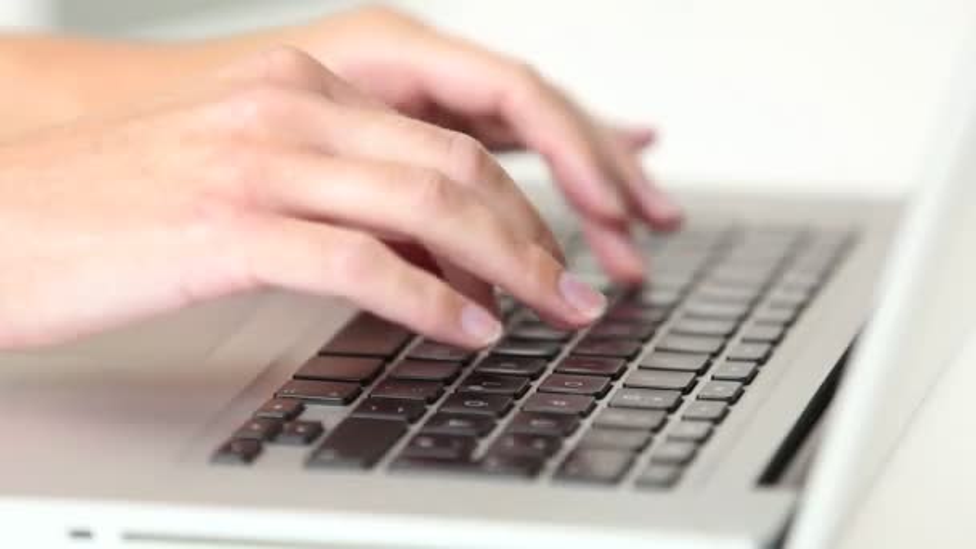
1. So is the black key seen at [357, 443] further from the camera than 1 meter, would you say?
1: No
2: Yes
1
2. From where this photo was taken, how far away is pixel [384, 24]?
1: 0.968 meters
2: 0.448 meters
1
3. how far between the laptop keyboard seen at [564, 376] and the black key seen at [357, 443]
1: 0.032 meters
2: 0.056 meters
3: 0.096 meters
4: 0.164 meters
3
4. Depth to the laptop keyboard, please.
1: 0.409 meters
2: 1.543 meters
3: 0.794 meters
3
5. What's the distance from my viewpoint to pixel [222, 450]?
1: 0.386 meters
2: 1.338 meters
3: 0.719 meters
3
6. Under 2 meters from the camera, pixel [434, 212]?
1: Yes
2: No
1
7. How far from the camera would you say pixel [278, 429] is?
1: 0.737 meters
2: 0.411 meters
1
